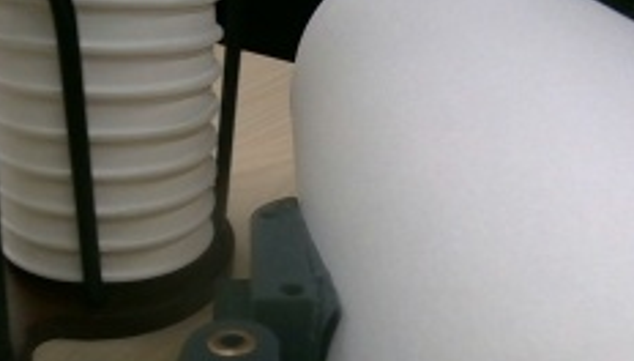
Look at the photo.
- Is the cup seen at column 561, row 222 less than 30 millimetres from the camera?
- no
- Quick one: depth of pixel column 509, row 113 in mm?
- 79 millimetres
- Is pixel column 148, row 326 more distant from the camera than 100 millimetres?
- yes
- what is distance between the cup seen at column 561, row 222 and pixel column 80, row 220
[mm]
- 158 millimetres
